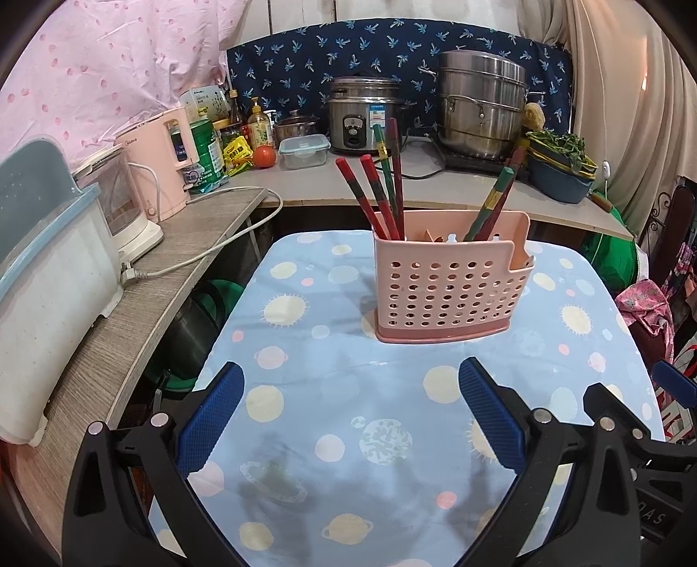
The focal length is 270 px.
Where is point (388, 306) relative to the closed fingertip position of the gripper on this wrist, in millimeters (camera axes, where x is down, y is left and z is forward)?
(-10, -43, 158)

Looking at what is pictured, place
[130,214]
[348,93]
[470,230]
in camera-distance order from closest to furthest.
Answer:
[470,230], [130,214], [348,93]

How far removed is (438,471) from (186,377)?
535mm

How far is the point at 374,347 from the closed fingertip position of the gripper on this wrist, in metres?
0.20

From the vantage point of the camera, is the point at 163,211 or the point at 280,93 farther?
the point at 280,93

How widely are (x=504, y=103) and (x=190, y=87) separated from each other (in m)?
1.06

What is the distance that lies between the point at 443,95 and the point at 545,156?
13.04 inches

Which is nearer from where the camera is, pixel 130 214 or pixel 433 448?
pixel 433 448

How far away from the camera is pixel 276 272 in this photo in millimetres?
444

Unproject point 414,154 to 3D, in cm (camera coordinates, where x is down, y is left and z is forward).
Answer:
(-42.7, -21.4, 79.9)

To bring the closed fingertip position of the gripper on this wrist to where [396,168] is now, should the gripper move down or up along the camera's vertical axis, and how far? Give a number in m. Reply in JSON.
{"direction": "up", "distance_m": 0.146}

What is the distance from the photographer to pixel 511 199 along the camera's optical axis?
1.798ft

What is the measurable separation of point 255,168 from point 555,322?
2.905 feet

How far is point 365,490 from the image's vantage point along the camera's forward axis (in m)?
0.20

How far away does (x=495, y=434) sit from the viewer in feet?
0.23

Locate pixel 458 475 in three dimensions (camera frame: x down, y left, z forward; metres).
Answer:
(0.185, -0.105, 0.193)

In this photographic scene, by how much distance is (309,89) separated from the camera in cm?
87.5

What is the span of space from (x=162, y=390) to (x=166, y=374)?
0.119 ft

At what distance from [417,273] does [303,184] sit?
0.48 meters

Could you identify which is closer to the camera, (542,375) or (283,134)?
(542,375)

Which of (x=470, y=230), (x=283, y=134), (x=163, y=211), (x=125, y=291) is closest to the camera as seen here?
(x=470, y=230)

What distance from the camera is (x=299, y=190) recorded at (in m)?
0.60

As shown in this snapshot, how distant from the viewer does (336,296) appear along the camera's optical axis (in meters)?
0.39

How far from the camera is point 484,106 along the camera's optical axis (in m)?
0.52

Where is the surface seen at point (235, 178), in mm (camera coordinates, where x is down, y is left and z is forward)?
(-321, 351, 728)

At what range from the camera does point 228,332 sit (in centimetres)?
35.1

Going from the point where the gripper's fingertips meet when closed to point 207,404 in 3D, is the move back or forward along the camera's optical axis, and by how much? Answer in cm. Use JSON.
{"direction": "back", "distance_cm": 5.5}
